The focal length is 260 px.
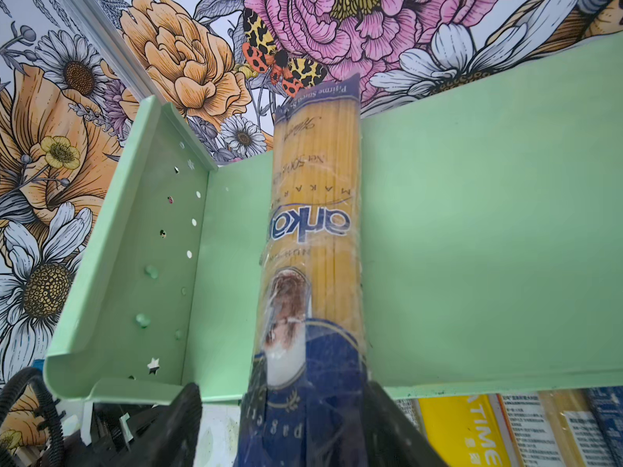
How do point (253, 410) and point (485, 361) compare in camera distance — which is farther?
point (485, 361)

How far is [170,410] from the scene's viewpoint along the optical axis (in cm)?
7.1

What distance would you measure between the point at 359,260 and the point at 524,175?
0.367 ft

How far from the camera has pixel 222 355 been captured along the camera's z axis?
16.3cm

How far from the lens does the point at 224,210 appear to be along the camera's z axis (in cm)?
22.9

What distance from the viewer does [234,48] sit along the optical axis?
1.525 ft

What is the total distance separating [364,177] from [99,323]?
18.5 centimetres

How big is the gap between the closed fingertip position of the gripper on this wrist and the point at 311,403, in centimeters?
2.3

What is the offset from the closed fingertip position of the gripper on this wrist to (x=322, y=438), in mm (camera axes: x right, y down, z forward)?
(17, 20, 9)

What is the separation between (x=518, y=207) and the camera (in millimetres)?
168

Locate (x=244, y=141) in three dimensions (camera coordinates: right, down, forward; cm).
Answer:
(-17.3, -21.7, 65.7)

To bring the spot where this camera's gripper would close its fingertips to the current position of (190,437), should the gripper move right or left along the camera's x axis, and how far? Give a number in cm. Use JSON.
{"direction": "left", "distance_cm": 2.5}

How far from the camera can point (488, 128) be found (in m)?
0.201

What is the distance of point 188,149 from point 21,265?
47.8cm

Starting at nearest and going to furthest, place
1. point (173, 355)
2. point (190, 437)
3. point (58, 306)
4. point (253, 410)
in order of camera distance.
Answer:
point (190, 437) → point (253, 410) → point (173, 355) → point (58, 306)

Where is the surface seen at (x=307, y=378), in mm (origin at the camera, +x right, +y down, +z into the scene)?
(-2, 60, 113)

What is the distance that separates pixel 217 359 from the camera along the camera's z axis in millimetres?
162

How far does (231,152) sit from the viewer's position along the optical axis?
0.708 m

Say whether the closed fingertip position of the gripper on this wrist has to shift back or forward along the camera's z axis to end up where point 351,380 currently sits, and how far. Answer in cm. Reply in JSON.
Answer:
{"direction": "forward", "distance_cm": 2.5}

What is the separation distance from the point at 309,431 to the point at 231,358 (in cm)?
7.9

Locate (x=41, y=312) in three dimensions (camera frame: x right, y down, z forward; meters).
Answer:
(-0.537, 0.145, 0.451)

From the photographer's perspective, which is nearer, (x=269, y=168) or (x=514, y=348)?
(x=514, y=348)

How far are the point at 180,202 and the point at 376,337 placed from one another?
0.562 ft

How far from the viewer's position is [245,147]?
67.4 cm

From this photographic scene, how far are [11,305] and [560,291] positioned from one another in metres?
0.727

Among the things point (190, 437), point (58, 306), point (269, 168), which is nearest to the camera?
point (190, 437)
